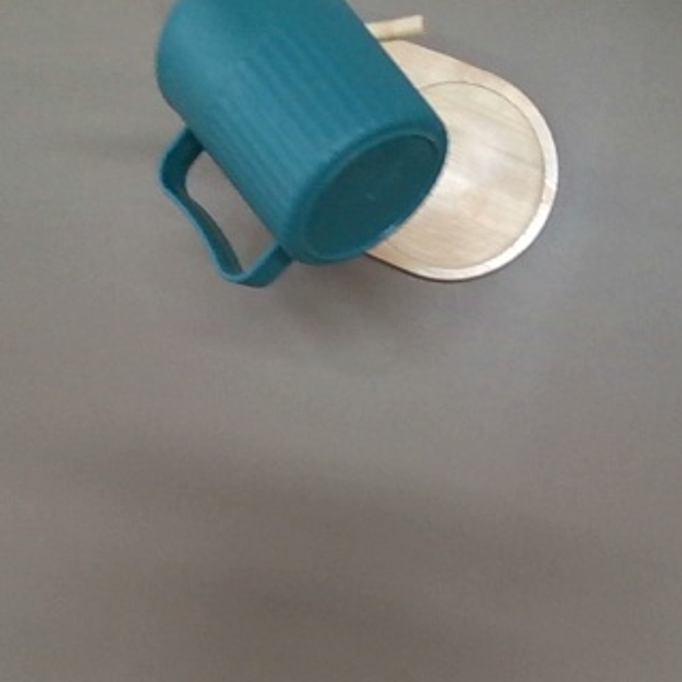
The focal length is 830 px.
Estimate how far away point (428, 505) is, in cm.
57.6
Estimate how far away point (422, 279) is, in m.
0.56
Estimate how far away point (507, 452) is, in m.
0.57
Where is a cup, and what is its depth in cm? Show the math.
Position in the image: (279, 80)
Edge pixels: (178, 0), (370, 246)
Apparent size = √((370 - 178)² + (246 - 0)²) = 312 px
Actual size ≈ 12.0 cm
Depth = focal length × actual size / apparent size = 830 × 12.0 / 312 = 31.9 cm
